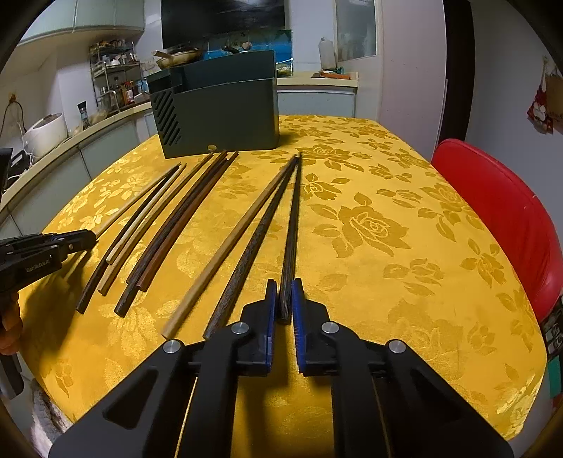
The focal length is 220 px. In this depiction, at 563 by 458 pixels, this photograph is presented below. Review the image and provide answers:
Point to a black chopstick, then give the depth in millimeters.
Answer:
(294, 218), 186 millimeters

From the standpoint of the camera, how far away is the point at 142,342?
0.336 feet

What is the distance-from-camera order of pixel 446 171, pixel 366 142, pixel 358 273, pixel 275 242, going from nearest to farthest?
pixel 358 273
pixel 275 242
pixel 366 142
pixel 446 171

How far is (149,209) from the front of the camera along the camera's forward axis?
0.686ft

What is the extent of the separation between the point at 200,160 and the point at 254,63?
7.23 inches

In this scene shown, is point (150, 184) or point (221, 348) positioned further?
point (150, 184)

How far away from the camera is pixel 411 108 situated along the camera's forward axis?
65.3 centimetres

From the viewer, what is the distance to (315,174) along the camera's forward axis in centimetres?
25.0

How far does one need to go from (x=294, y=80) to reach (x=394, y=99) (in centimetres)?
47.0

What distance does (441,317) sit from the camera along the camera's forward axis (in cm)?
10.7

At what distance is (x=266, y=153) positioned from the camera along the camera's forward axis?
1.016 ft

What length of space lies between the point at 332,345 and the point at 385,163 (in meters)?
0.286

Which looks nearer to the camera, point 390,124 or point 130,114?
point 390,124

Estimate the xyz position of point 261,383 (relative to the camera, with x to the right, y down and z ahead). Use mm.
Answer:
(-10, 73, 90)

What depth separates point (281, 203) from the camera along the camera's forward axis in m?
0.207

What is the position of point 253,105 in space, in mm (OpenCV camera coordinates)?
(-42, -195, 281)

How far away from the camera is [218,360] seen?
0.199 ft

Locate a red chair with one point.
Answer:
(507, 211)
